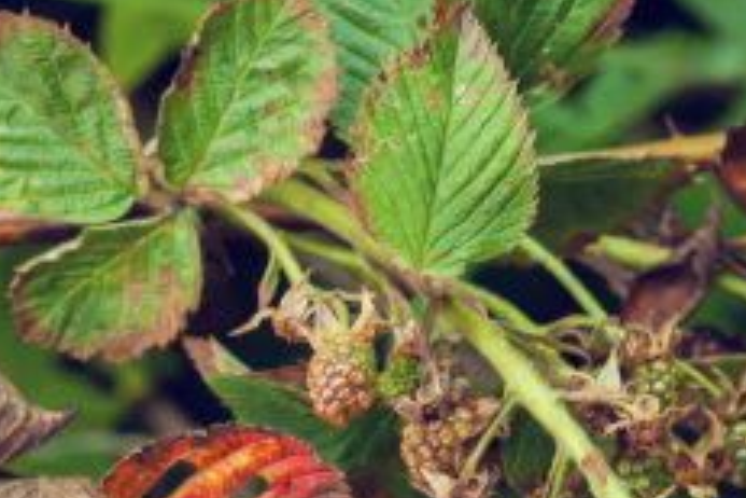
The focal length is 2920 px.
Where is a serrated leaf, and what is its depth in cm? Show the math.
Location: (447, 153)
Edge pixels: (444, 273), (453, 11)
Span in pixels = sqrt((453 - 444)**2 + (273 - 11)**2) = 262 px
True span ~ 3.7 cm
Distance from the camera = focal length * true span / span in pixels = 2920 * 3.7 / 262 = 41.2 cm
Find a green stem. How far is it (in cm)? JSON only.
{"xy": [544, 409], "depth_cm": 40.0}
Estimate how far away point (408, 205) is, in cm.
41.4
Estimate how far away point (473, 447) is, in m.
0.416
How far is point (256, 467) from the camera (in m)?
0.431
